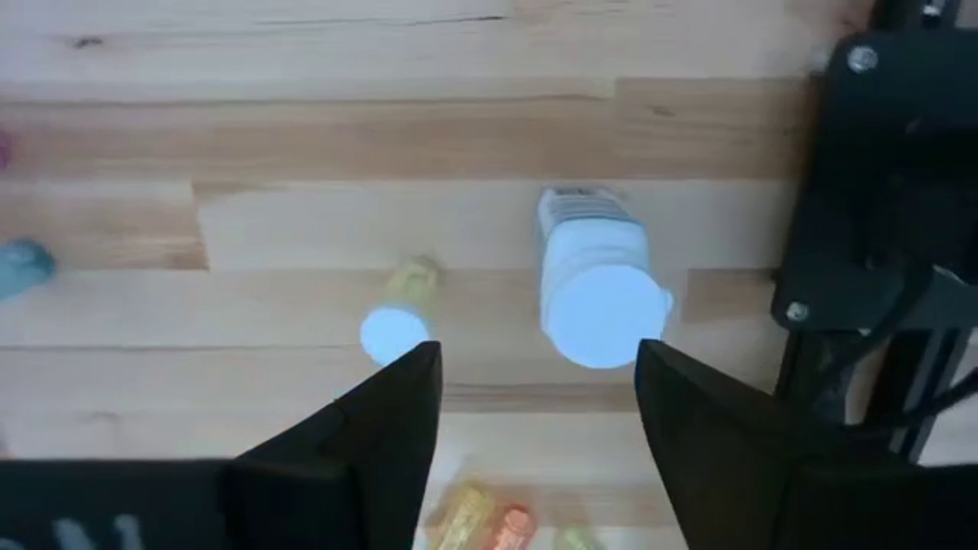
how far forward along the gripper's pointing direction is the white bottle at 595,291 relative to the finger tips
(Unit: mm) 48
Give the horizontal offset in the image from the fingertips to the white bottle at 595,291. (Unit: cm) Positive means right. 2.1
